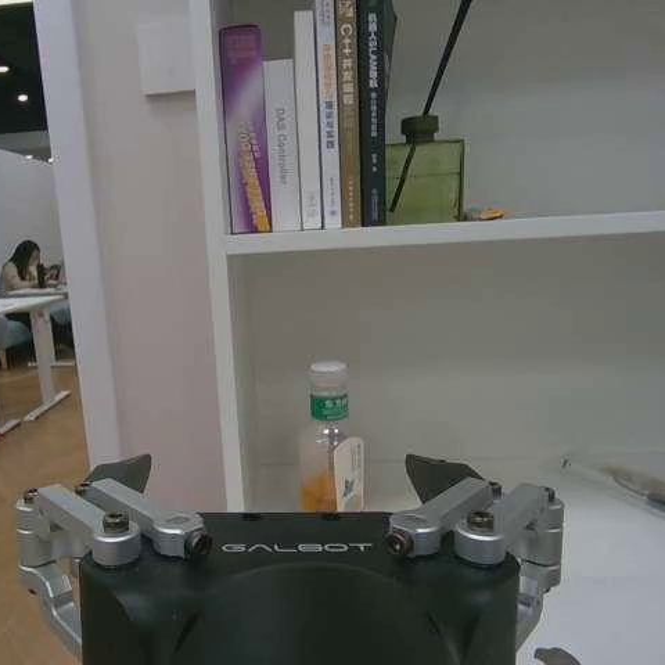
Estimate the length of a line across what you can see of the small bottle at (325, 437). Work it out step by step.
Physical size ≈ 4.9 cm
Opposite edges: (301, 437), (347, 437)
Apparent size = 347 - 301 = 46 px
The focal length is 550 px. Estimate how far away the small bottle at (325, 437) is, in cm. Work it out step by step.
Depth = focal length · physical size / apparent size = 550 · 4.9 / 46 = 58.6 cm
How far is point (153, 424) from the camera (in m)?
0.83
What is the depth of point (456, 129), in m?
0.71
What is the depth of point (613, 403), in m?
0.77
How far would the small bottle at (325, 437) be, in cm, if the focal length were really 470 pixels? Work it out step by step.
Depth = focal length · physical size / apparent size = 470 · 4.9 / 46 = 50.1 cm
